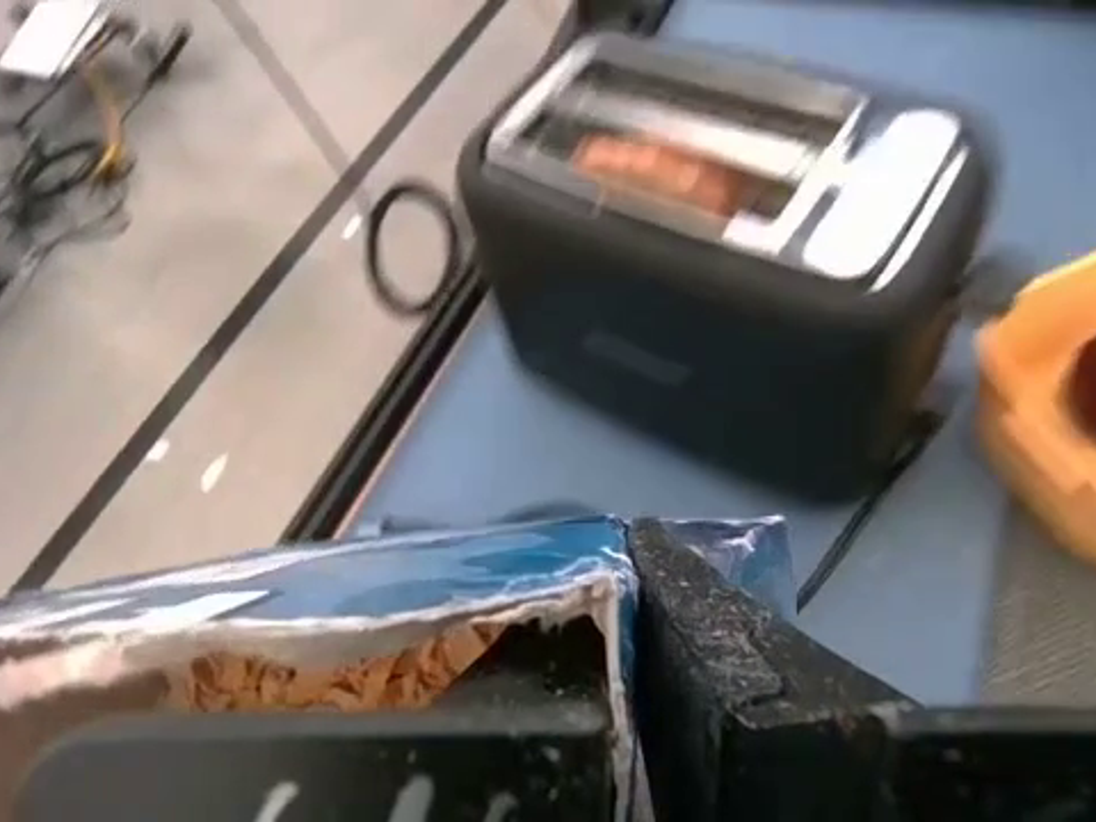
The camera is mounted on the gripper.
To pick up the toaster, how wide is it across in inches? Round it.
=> 9 in
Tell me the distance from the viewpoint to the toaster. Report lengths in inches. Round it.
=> 12 in
